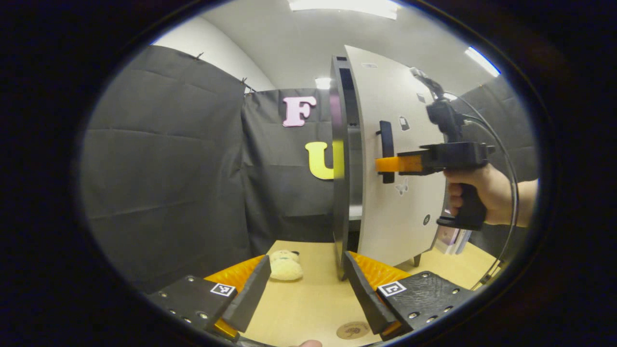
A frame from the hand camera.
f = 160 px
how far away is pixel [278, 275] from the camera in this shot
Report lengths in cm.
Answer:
Maybe 48.9 centimetres.
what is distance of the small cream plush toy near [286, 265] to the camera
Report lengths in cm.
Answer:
52.7 centimetres from the camera.
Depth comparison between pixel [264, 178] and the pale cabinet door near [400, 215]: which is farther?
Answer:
Pixel [264, 178] is farther.
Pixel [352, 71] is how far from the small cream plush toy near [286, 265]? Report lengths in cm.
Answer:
My estimate is 79.9 centimetres.
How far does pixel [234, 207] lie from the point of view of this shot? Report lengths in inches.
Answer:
37.2 inches, roughly.
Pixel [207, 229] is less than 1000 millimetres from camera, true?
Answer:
yes
